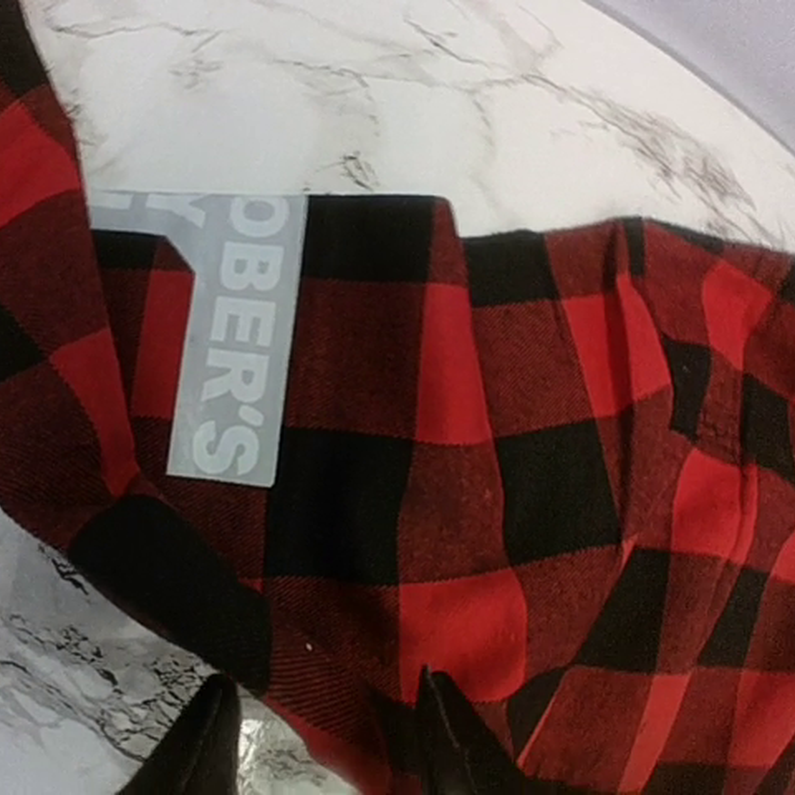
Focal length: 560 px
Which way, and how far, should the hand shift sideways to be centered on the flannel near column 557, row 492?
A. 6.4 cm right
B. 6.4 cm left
A

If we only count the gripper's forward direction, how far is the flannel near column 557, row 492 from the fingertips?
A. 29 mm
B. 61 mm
B

